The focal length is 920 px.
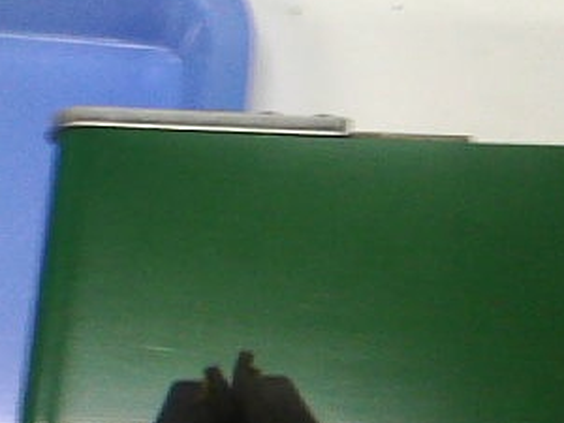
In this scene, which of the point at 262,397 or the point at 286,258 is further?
the point at 286,258

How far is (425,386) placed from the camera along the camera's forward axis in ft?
0.709

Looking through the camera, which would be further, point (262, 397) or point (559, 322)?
point (559, 322)

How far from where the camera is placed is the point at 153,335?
0.705 ft

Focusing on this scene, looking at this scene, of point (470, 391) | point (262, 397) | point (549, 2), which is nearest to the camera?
point (262, 397)

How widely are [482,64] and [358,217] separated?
0.106 metres

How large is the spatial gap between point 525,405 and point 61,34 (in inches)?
7.32

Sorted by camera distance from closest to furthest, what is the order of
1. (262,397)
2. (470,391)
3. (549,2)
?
1. (262,397)
2. (470,391)
3. (549,2)

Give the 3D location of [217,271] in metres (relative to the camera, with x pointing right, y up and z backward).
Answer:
(-0.015, -0.014, -0.220)

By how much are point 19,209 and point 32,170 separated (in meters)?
0.013

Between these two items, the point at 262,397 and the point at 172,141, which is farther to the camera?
the point at 172,141

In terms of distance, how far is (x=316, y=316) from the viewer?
0.219 metres

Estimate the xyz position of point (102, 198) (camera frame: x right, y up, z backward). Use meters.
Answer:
(-0.044, 0.003, -0.223)

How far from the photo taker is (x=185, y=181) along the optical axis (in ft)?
0.740

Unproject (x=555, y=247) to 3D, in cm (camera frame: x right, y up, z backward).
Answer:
(6.5, -0.9, -22.8)

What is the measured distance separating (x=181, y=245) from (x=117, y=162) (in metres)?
0.026

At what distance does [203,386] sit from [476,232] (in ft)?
0.431

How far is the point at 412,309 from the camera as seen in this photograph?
0.221 m

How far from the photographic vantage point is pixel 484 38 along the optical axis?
311 mm

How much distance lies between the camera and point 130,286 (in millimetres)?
217

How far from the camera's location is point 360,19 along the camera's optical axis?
31.0 cm

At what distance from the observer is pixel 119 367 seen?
21.2cm
